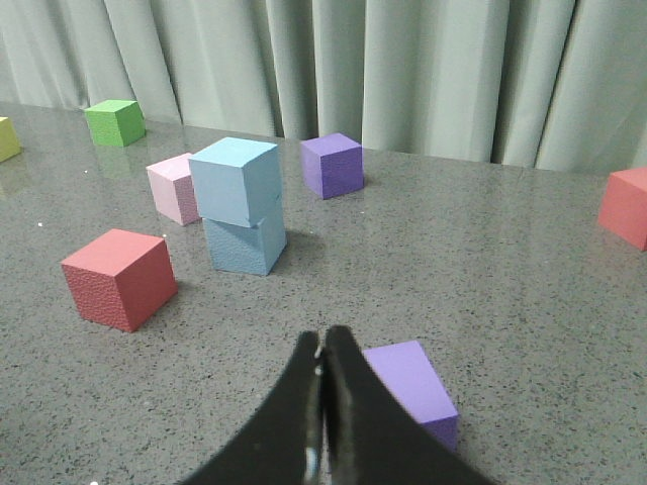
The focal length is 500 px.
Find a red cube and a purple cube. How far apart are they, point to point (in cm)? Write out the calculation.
Red cube: at (119, 278), depth ≈ 40.6 cm
Purple cube: at (331, 159), depth ≈ 60.7 cm
Gap in the image plane ≈ 21.6 cm
Depth gap = 60.7 - 40.6 = 20.1 cm
Distance = √(gap in the image plane² + depth gap²) = √(21.6² + 20.1²) = 29.5 cm
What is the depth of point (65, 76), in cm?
100.7
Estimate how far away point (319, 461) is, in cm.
7.0
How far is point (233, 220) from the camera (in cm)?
46.1
